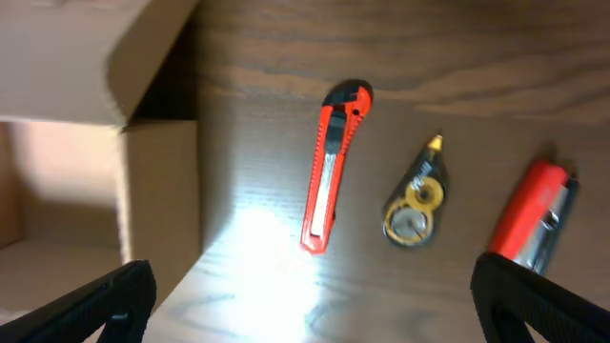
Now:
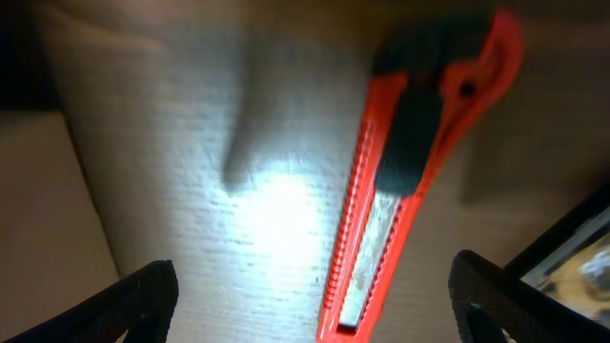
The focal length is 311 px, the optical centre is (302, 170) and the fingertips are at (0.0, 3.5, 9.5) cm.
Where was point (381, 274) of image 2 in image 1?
[330, 198]
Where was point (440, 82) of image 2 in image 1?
[344, 109]
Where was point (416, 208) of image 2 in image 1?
[343, 160]
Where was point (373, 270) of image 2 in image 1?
[326, 196]
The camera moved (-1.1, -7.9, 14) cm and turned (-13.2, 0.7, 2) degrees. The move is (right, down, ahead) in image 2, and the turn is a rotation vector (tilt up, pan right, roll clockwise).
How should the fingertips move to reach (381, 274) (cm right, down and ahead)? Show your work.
Same point in image 1: (330, 198)
Lens distortion: small
Without the rotation = (330, 198) rotated by (13.2, -0.7, -2) degrees = (326, 125)
Shift in y = 125 − 274 = -149 px
Pixels from centre = 125 − 170 = -45 px
Depth = (focal length × move down − pixels from centre × move ahead) ÷ shift = (311 × (-7.9) − (-45) × 14) ÷ (-149) = (-2456.9 − (-630)) ÷ (-149) = -1826.9 ÷ (-149) = 12.3 cm
Right of the camera = (x − centre x) × depth ÷ focal length = (381 − 302) × 12.3 ÷ 311 = 3.1 cm
Down from the camera = (y − centre y) × depth ÷ focal length = (274 − 170) × 12.3 ÷ 311 = 4.1 cm
From the fingertips = (right, down, depth) − fingertips = (3.1, 4.1, 12.3) − (0.0, 3.5, 9.5) = (3.1, 0.6, 2.8) cm
Would closing now pinch that exact spot? no
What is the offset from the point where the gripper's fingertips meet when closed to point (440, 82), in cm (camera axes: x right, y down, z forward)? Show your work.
Same point in image 1: (344, 109)
Lens distortion: small
Without the rotation = (344, 109) rotated by (13.2, -0.7, -2) degrees = (340, 28)
Shift in x = 340 − 440 = -100 px
Pixels from centre = 340 − 302 = 38 px
Depth = (focal length × move right − pixels from centre × move ahead) ÷ shift = (311 × (-1.1) − 38 × 14) ÷ (-100) = (-342.1 − 532) ÷ (-100) = -874.1 ÷ (-100) = 8.7 cm
Right of the camera = (x − centre x) × depth ÷ focal length = (440 − 302) × 8.7 ÷ 311 = 3.9 cm
Down from the camera = (y − centre y) × depth ÷ focal length = (82 − 170) × 8.7 ÷ 311 = -2.5 cm
From the fingertips = (right, down, depth) − fingertips = (3.9, -2.5, 8.7) − (0.0, 3.5, 9.5) = (3.9, -6.0, -0.8) cm
Would closing now pinch that exact spot? no
